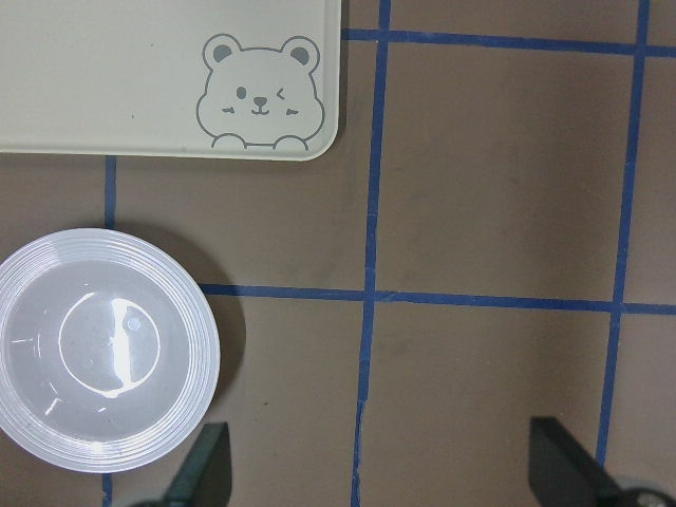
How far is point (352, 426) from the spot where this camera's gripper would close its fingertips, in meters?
0.336

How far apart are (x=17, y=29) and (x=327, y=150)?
0.300m

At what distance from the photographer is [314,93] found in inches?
17.50

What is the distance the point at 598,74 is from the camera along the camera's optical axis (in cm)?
44.8

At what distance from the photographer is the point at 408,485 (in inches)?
19.02

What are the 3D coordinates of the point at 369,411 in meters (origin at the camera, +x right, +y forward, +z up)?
(0.024, 0.476, -0.157)

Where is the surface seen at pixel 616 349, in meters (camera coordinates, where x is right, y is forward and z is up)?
(0.264, 0.472, -0.096)

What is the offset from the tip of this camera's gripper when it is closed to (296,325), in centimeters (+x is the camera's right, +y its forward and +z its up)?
(-5.7, 30.7, -1.2)

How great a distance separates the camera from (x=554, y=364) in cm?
47.3

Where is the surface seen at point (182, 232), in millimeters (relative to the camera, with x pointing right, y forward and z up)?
(-152, 457, 16)

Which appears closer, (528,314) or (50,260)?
(50,260)

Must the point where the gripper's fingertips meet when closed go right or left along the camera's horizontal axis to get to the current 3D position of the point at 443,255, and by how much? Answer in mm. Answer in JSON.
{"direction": "right", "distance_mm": 83}

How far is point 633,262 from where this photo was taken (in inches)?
18.29

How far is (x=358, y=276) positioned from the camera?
0.463m

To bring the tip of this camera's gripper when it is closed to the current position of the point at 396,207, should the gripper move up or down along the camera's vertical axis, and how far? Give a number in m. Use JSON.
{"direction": "up", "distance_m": 0.100}

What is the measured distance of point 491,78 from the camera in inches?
17.62

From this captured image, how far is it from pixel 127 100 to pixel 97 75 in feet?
0.113

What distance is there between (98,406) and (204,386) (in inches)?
4.29

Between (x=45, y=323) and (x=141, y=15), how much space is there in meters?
0.295

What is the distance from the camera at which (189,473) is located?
0.382 ft

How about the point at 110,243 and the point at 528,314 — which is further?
the point at 528,314

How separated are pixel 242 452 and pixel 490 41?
454 mm

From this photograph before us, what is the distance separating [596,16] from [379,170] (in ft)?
0.793

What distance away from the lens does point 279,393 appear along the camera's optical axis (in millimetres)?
473
